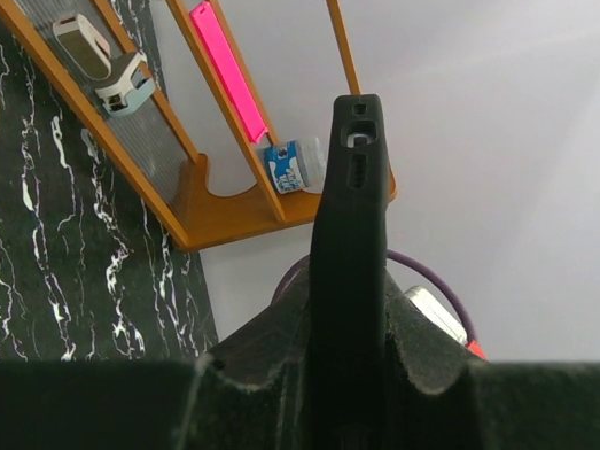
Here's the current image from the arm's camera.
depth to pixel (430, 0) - 76 cm
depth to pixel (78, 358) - 45 cm
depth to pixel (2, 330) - 38 cm
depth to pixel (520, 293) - 72 cm
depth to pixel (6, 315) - 39 cm
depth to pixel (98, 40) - 54 cm
